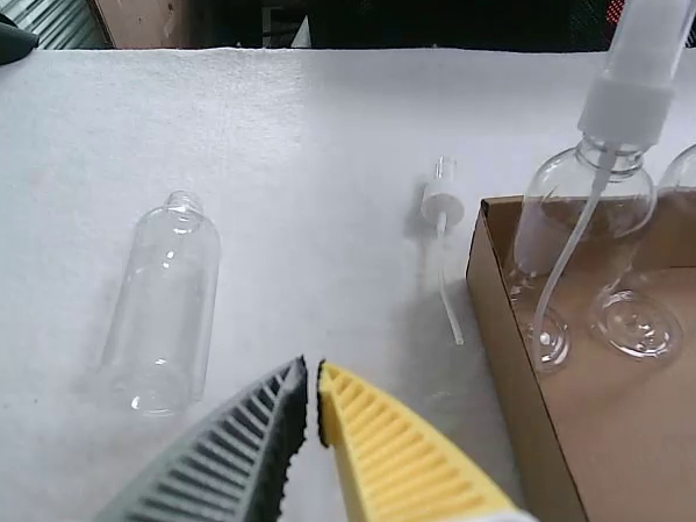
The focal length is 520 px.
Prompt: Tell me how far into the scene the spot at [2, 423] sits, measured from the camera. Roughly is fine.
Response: 22 cm

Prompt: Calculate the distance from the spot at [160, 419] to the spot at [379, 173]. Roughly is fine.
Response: 19 cm

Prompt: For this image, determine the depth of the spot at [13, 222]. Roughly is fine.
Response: 30 cm

